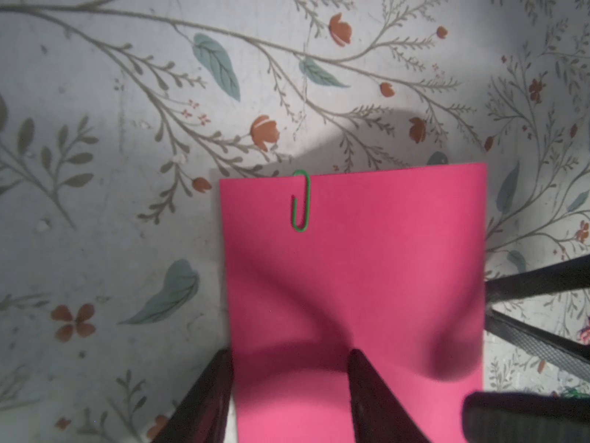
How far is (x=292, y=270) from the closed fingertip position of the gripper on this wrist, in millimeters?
32

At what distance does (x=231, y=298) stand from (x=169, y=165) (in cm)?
5.1

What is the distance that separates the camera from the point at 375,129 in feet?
0.378

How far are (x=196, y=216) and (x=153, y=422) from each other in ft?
0.238

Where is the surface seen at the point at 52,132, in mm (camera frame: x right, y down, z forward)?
(-74, -25, 73)

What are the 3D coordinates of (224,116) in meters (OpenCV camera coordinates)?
(-0.026, -0.036, 0.091)

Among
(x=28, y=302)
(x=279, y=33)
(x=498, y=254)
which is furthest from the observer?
(x=498, y=254)

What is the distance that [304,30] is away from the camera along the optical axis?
0.100 meters

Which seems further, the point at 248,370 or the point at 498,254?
the point at 498,254

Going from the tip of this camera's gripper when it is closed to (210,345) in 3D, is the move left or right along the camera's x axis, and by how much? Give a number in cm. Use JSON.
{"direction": "left", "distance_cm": 3.0}

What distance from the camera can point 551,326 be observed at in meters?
0.180

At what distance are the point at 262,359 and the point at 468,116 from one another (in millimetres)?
153

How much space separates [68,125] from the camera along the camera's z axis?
0.245 feet

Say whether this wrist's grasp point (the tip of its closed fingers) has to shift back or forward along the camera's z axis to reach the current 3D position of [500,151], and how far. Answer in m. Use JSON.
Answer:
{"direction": "forward", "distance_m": 0.052}

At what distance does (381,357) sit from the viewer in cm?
10.9

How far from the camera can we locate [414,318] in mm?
108

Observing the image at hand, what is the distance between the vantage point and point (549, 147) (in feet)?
0.537

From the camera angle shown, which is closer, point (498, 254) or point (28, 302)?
point (28, 302)

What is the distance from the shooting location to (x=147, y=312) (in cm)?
8.6

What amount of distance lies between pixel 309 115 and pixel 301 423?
0.398 ft

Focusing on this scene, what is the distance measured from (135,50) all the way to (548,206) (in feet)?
0.787

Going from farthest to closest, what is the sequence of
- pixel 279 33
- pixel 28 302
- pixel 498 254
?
pixel 498 254 → pixel 279 33 → pixel 28 302

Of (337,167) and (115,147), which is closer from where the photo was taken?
(115,147)

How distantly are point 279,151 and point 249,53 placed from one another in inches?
1.38

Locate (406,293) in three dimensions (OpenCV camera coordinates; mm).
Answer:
(47, 29, 108)

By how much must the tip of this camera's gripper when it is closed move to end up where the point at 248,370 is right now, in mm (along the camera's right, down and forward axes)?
(-16, 5, 3)

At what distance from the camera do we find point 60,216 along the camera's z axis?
0.076 m
